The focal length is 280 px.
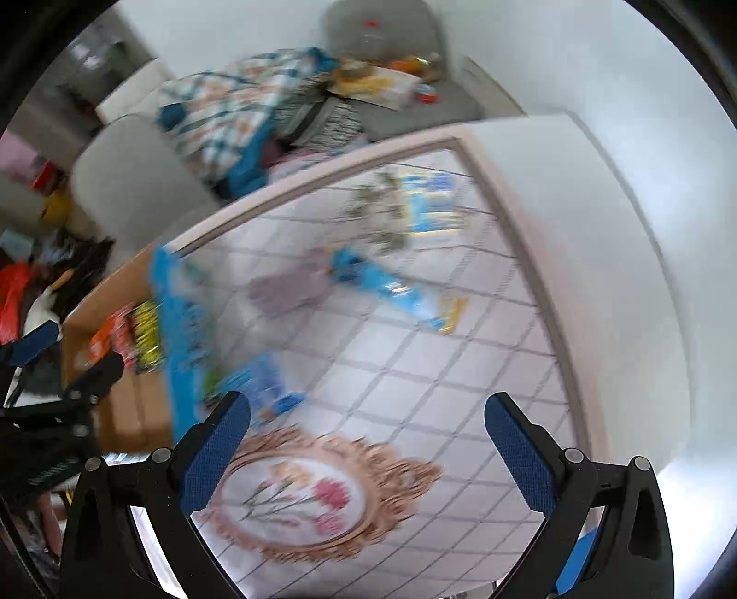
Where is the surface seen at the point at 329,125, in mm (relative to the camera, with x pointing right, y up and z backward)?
(-115, 586, -746)

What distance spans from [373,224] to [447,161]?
0.150 m

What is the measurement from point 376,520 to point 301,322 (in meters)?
0.268

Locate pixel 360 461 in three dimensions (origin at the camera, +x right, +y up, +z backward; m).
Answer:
(-0.006, -0.174, -0.301)

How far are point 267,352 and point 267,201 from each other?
219 mm

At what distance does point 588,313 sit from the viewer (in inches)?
11.55

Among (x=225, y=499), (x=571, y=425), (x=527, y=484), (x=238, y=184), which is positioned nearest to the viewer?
(x=527, y=484)

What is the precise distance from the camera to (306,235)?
361mm

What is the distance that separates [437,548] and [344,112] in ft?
3.497

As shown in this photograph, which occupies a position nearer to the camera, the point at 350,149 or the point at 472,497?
the point at 472,497

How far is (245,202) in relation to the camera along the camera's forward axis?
0.385 metres

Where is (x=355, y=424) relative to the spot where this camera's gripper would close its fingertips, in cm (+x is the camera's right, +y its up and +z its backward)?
(-1.3, -9.2, -18.1)

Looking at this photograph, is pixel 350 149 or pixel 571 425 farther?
pixel 350 149

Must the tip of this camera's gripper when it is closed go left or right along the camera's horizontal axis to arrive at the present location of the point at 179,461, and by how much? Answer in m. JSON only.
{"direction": "left", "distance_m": 0.056}

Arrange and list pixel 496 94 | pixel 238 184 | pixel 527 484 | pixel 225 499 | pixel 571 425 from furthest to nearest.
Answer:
1. pixel 238 184
2. pixel 496 94
3. pixel 225 499
4. pixel 571 425
5. pixel 527 484

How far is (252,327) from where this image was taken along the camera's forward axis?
1.139 feet

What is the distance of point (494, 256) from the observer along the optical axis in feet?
1.062

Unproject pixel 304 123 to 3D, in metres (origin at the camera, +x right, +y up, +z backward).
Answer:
(-0.186, 0.574, -0.711)

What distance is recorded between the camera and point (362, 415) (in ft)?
1.020

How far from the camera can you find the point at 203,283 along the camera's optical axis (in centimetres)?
36.0

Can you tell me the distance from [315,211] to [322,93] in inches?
27.54

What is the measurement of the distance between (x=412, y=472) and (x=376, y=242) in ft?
0.922

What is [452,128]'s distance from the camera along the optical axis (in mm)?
366

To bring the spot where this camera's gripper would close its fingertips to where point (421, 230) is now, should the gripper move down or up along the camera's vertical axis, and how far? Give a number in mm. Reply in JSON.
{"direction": "up", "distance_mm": 125}

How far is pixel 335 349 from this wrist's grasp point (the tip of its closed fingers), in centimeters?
20.3

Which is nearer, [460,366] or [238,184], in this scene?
[460,366]

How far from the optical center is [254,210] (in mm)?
380
